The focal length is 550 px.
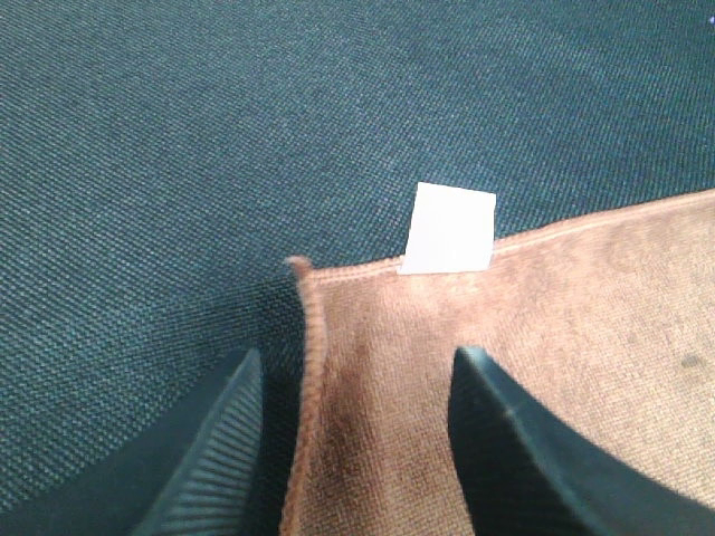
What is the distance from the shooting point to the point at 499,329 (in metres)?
0.169

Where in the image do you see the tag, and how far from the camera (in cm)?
(449, 229), 18.5 cm

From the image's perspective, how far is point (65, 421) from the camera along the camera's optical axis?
147mm

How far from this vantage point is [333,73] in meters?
0.218

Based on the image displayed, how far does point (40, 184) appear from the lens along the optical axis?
0.599 feet

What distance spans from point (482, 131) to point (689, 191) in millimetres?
77

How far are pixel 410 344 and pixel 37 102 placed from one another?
158 millimetres

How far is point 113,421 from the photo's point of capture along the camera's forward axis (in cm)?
14.8

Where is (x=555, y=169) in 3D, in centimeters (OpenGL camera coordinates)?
(7.3, 2.7, -20.2)

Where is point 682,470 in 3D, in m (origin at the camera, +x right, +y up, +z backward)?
(0.090, -0.062, -0.153)

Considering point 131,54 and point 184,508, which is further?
point 131,54

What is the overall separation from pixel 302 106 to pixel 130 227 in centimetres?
7.6

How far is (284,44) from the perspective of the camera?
22.4cm

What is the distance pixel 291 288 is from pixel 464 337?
55 millimetres

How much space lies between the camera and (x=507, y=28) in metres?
0.239

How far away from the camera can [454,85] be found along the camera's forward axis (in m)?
0.220

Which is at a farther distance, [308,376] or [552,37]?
[552,37]

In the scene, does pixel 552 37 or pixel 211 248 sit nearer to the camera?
pixel 211 248
